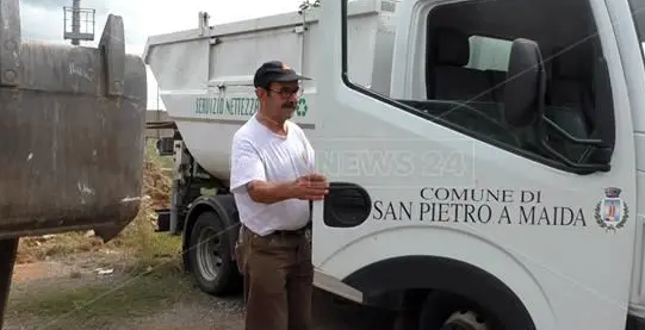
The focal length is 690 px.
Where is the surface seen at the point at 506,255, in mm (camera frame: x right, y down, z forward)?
(771, 381, 2890)

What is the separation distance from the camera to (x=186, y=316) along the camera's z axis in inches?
214

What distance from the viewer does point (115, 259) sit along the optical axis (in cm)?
740

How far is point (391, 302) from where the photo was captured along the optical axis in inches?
130

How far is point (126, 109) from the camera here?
214 cm

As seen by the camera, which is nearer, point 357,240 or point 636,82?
point 636,82

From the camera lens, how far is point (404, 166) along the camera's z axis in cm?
306

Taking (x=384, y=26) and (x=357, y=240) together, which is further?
(x=384, y=26)

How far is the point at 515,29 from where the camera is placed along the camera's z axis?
3283mm

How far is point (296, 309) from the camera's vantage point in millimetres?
3358

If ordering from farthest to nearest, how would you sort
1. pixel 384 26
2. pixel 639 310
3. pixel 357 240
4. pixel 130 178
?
pixel 384 26 → pixel 357 240 → pixel 639 310 → pixel 130 178

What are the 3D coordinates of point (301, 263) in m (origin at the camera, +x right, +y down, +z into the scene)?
(-0.10, 0.47, 3.32)

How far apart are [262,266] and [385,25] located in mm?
1597

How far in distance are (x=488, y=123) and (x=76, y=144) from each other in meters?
1.71

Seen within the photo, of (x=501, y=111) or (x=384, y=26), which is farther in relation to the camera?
(x=384, y=26)

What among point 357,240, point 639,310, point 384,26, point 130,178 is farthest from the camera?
point 384,26

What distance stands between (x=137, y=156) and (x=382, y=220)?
1297 mm

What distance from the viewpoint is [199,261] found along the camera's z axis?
19.7ft

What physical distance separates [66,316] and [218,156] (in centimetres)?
168

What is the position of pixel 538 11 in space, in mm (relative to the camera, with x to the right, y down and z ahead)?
(999, -712, 3174)

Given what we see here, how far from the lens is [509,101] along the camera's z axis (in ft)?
9.00

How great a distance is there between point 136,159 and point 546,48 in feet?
6.26

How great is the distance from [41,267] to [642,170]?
6.15 metres
